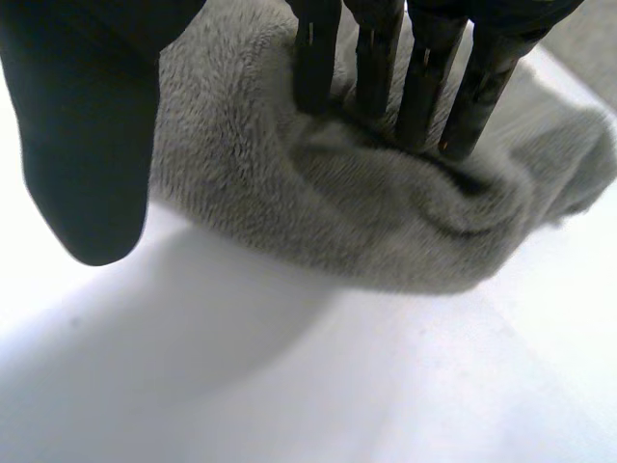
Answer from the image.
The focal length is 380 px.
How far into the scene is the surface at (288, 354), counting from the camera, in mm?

181 millimetres

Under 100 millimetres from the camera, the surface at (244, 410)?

no

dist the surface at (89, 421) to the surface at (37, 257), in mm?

71 millimetres

